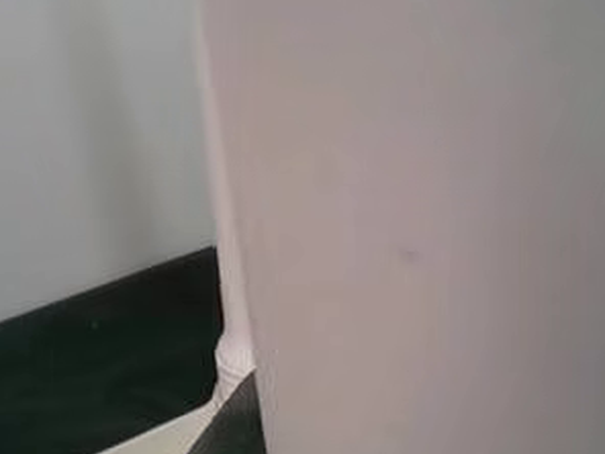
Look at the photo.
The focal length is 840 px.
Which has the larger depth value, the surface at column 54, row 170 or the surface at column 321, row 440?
the surface at column 54, row 170
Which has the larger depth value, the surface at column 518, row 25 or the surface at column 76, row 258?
the surface at column 76, row 258
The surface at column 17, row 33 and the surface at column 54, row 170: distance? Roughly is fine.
~0.07 m
